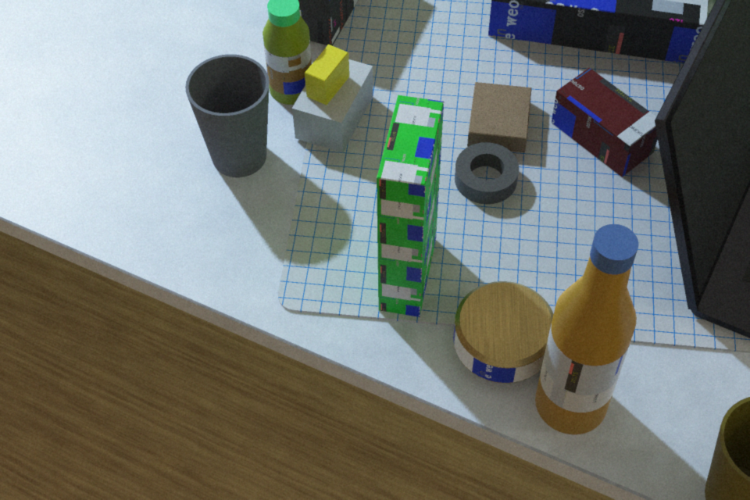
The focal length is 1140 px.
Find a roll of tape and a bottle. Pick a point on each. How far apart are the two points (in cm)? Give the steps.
Roll of tape: pixel (486, 187), depth ≈ 106.0 cm
Bottle: pixel (589, 337), depth ≈ 82.1 cm
Difference across the image ≈ 13.0 cm
Depth difference = 106.0 − 82.1 = 23.9 cm
Total distance = √(difference across the image² + depth difference²) = √(13.0² + 23.9²) = 27.2 cm
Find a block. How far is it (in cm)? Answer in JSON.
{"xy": [337, 113], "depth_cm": 108.2}
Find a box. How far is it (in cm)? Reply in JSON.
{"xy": [408, 203], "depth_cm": 87.1}
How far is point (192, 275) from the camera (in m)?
1.034
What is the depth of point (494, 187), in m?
1.060
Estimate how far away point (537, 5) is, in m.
1.153
